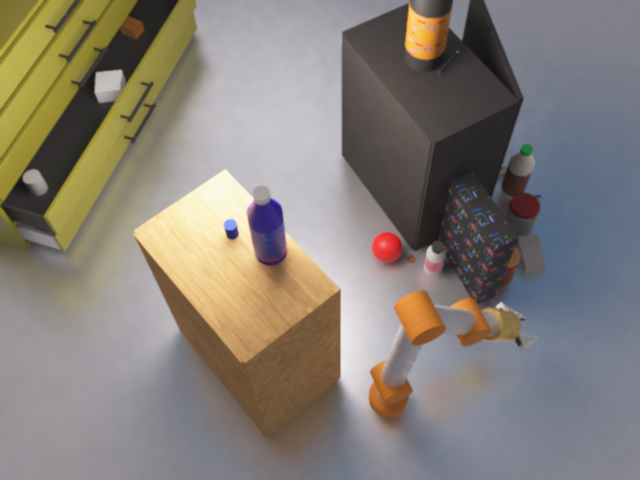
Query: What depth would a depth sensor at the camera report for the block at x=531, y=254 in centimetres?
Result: 185 centimeters
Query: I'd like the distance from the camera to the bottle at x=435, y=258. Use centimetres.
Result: 180 centimeters
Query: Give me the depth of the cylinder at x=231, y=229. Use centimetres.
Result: 135 centimeters
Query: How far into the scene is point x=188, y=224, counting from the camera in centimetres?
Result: 140 centimeters
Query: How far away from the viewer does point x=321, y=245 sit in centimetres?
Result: 192 centimeters
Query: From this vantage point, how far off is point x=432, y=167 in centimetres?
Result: 158 centimeters
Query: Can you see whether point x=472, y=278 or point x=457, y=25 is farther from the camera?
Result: Point x=457, y=25
